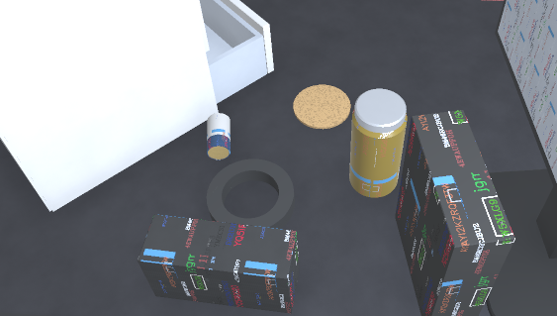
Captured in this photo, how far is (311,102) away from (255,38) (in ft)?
0.422

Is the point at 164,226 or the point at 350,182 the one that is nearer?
the point at 164,226

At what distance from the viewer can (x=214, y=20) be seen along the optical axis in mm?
998

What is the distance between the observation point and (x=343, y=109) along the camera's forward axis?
0.909m

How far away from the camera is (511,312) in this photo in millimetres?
692

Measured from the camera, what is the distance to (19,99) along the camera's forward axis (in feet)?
2.267

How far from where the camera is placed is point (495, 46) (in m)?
0.979

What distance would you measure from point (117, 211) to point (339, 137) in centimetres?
32.6

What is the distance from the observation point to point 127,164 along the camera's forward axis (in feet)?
2.853

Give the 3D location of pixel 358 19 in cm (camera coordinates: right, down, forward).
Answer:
(14.1, -24.5, 104.0)

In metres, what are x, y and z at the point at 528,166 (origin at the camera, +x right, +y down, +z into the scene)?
(0.356, 0.013, 0.826)

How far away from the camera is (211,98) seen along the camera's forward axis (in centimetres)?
89.4

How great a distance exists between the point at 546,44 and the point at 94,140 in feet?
1.885

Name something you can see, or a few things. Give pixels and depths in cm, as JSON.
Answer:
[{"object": "coaster", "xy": [322, 106], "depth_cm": 91.5}, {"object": "jar", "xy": [377, 142], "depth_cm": 71.1}, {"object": "battery", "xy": [219, 136], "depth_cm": 85.5}, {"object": "box", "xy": [221, 263], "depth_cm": 66.7}]

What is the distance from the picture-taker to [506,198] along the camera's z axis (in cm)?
78.6

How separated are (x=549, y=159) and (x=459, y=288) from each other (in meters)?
0.202
